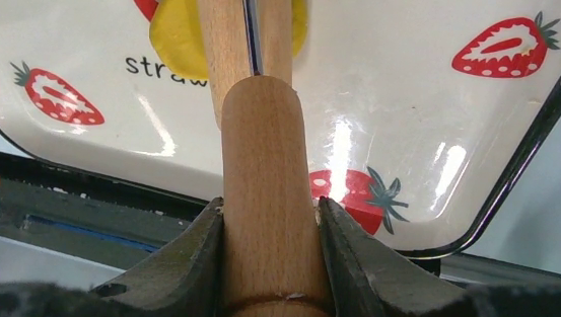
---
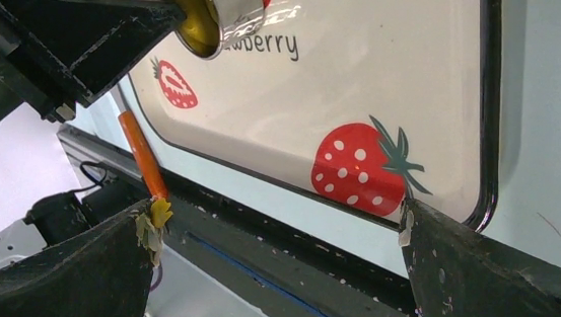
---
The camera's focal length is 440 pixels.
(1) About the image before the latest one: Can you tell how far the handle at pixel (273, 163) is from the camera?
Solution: roughly 12.6 centimetres
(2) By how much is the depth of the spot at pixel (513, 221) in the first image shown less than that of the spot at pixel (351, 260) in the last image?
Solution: 7.0 centimetres
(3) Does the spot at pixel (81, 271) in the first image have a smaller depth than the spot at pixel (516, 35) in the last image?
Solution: no
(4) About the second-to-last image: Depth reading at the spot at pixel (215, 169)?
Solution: roughly 31.5 centimetres
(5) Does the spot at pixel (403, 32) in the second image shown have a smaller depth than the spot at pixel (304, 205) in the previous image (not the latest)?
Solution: no
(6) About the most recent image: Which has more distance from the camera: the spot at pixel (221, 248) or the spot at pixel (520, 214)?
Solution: the spot at pixel (221, 248)
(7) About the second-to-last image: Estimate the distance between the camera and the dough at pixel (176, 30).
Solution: roughly 22.6 centimetres
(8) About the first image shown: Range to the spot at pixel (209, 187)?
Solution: roughly 32.6 centimetres
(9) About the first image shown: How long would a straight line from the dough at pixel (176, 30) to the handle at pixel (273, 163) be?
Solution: roughly 13.2 centimetres
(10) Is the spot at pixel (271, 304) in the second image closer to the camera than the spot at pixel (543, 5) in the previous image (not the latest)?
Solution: no
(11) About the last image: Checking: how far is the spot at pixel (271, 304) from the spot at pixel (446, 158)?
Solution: roughly 30.9 centimetres
